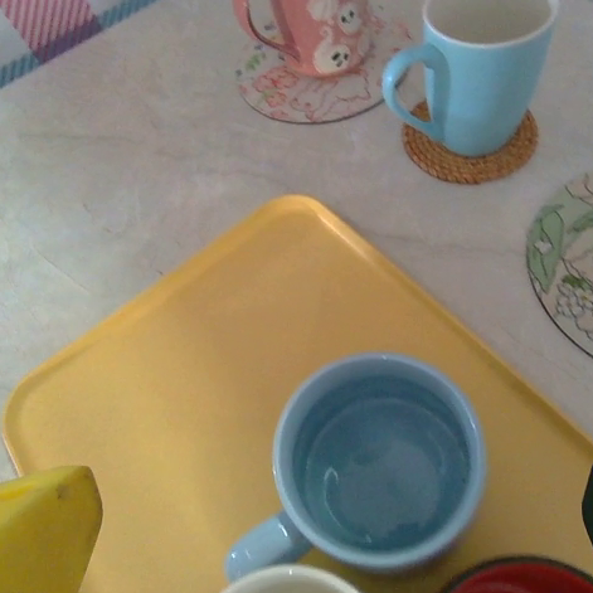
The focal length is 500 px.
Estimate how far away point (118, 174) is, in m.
0.44
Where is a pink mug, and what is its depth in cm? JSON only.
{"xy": [309, 30], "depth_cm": 41.5}
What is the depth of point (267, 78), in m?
0.47
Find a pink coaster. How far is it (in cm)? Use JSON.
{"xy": [304, 100], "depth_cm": 45.2}
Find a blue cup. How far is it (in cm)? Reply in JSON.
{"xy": [378, 460], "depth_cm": 28.6}
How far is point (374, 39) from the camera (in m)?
0.48
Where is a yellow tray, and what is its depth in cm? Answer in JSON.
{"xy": [152, 379], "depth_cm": 33.6}
